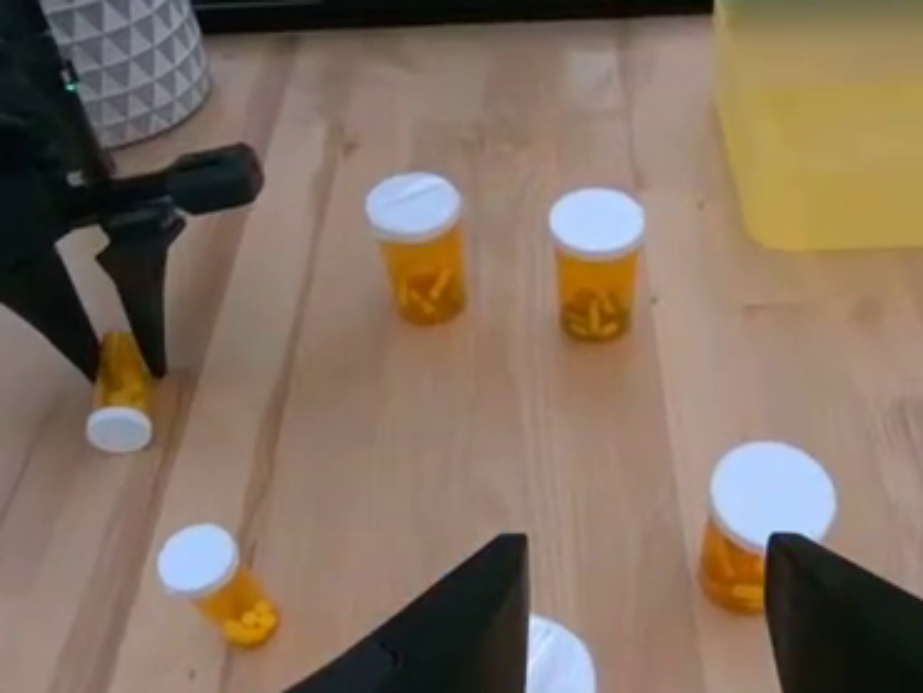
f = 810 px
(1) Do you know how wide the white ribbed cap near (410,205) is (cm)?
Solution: About 4.6 cm, judging by the image.
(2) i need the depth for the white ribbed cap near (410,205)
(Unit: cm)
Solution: Close to 38.5 cm.
